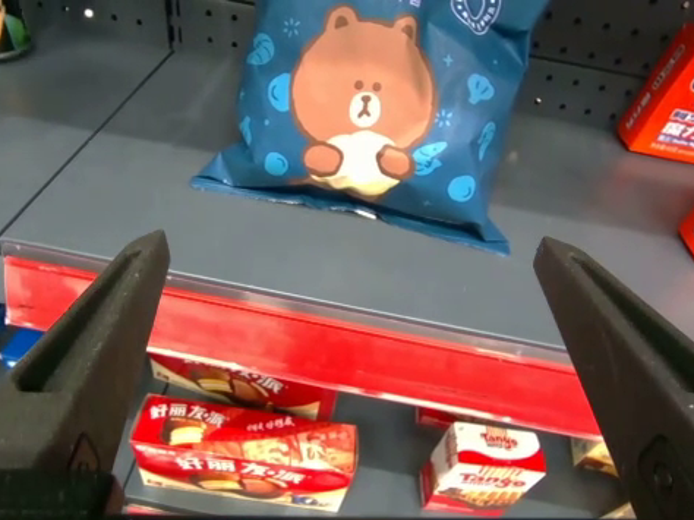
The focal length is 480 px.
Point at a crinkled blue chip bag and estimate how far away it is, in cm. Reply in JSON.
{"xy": [384, 78], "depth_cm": 26.7}
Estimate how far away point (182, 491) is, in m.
0.55
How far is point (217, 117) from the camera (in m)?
0.39
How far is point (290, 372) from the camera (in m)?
0.28
